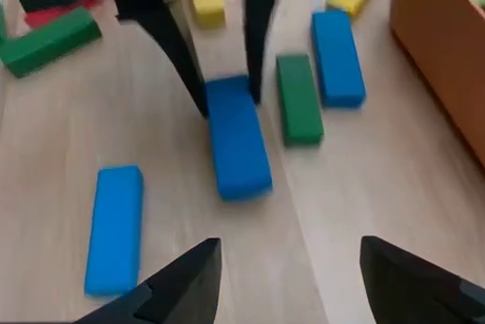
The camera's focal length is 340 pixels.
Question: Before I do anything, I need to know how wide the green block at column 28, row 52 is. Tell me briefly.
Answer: Close to 0.025 m.

